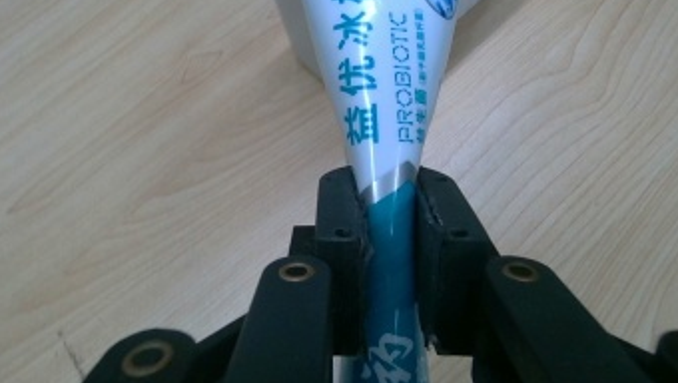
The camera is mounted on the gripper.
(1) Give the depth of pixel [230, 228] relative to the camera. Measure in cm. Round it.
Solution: 23
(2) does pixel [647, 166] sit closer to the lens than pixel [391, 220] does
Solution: nope
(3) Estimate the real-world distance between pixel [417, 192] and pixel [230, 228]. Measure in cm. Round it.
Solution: 16
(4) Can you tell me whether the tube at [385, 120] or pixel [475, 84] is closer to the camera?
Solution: tube at [385, 120]
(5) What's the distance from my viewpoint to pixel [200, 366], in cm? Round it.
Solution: 6
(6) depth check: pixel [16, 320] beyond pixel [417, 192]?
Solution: yep
